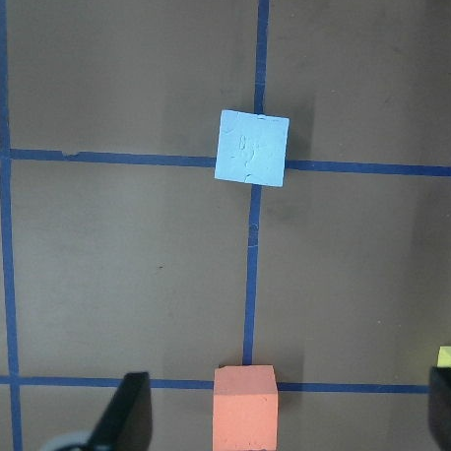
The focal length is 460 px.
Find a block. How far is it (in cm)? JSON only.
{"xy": [245, 389], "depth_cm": 44.4}
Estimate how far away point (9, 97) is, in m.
0.436
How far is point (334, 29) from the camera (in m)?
0.435
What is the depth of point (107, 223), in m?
0.459
